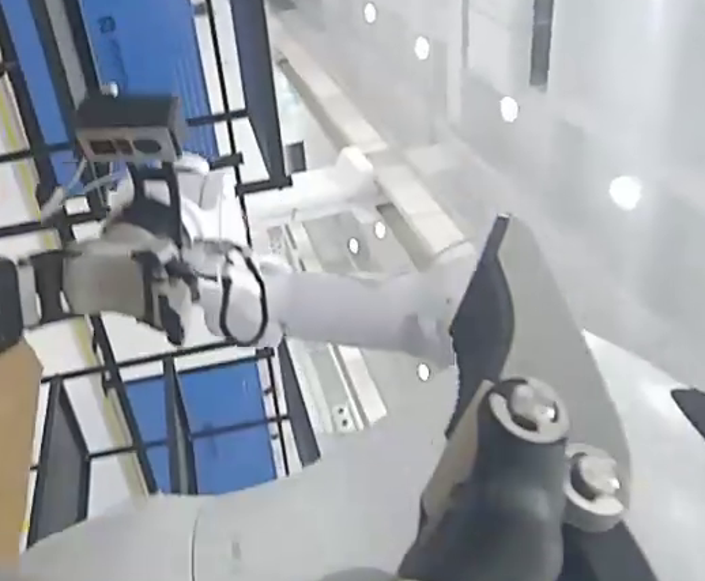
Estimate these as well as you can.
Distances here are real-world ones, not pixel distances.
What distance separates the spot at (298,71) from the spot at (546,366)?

Around 7.67 m.

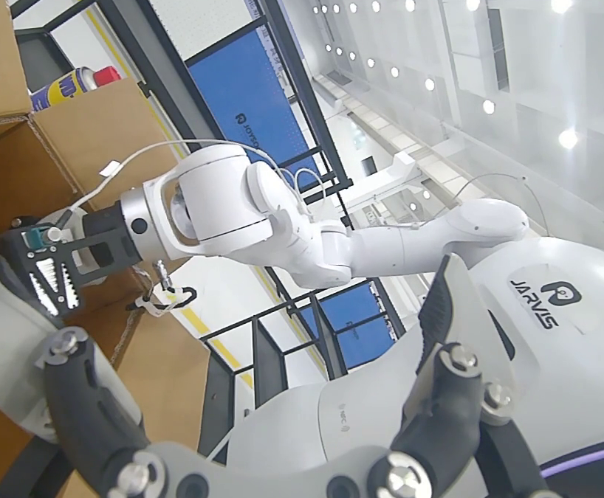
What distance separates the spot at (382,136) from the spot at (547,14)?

Around 3.09 m.

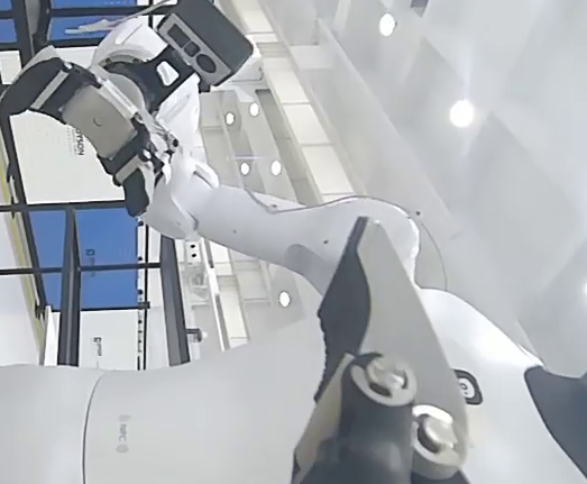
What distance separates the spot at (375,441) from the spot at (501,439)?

Around 0.46 m.

